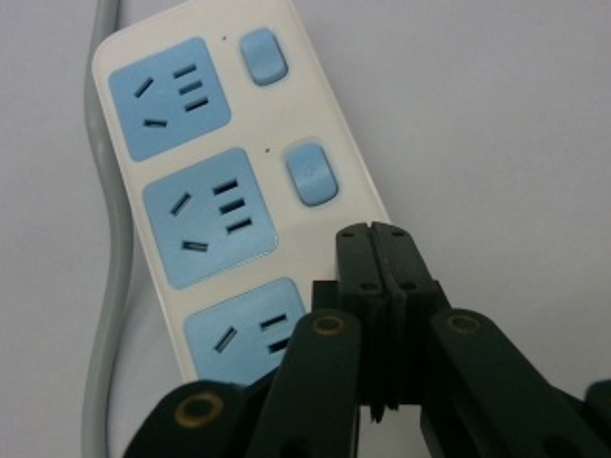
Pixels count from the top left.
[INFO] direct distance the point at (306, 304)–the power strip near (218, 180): 0.05 m
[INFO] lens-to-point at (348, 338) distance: 0.07 m
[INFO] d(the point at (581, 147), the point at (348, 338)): 0.13 m
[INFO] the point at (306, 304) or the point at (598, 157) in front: the point at (306, 304)
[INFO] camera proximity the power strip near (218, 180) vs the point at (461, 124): the power strip near (218, 180)
